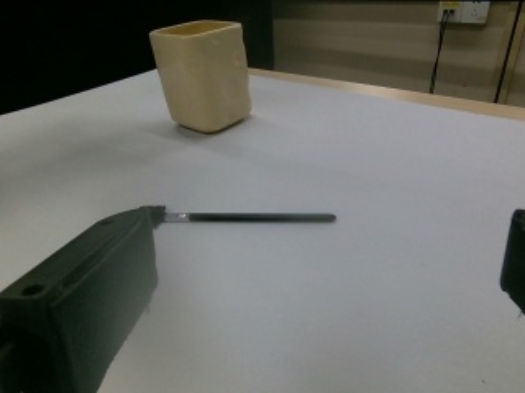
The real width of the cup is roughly 9.7 centimeters.
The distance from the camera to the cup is 37.6 centimeters.
